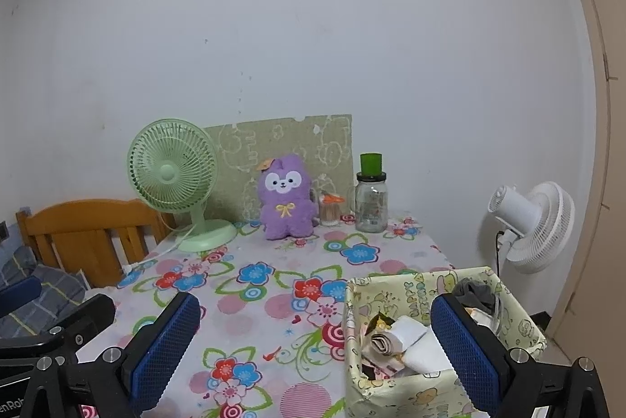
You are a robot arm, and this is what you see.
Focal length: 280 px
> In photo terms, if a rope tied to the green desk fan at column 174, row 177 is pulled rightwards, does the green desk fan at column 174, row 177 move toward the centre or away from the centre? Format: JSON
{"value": "toward the centre"}
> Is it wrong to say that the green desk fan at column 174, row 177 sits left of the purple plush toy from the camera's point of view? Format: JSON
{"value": "no"}
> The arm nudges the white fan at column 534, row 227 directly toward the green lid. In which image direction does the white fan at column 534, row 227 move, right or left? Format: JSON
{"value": "left"}
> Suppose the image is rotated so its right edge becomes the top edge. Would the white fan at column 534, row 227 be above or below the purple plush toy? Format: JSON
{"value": "above"}
